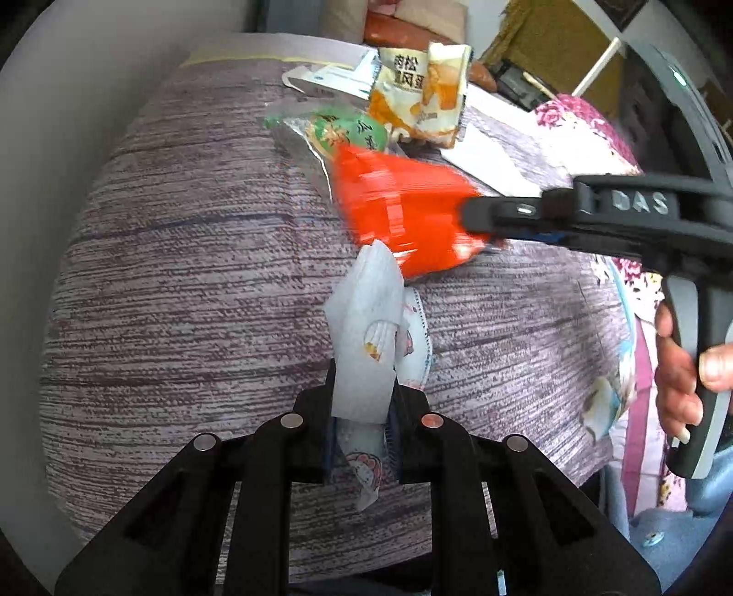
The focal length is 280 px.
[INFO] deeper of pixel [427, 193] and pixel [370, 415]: Pixel [427, 193]
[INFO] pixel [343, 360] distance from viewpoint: 8.9 cm
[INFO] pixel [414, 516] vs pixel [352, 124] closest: Pixel [414, 516]
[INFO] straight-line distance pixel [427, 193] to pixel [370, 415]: 11.4 cm
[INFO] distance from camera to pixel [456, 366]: 15.9 cm
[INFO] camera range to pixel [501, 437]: 15.0 cm
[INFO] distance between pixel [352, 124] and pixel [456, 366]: 16.8 cm
